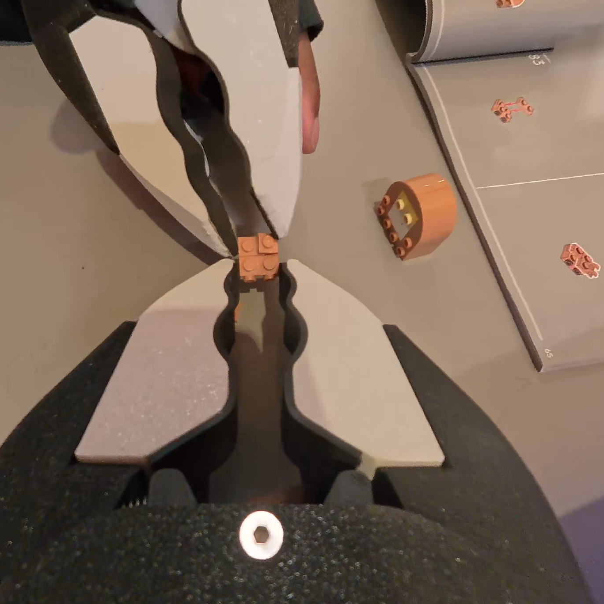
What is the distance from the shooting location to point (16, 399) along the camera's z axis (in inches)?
5.33

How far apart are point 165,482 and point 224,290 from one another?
2.33 inches

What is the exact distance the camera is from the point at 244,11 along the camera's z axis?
104 millimetres

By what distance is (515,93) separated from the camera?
22.3 centimetres

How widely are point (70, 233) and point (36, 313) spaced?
42mm

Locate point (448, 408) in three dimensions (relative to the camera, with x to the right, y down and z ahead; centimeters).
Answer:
(2.9, 2.2, 7.8)

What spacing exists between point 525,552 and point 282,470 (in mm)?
99

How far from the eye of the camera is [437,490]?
64mm

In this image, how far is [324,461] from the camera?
72mm

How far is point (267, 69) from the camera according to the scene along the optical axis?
10.9cm

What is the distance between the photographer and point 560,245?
0.632ft

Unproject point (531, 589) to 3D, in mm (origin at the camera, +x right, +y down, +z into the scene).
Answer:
(30, 39, 54)

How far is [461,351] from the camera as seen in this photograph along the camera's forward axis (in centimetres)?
17.0

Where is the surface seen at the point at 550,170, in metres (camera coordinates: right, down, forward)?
(0.131, -0.071, 0.208)

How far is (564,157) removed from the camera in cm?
21.2

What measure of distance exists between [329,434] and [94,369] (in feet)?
0.17
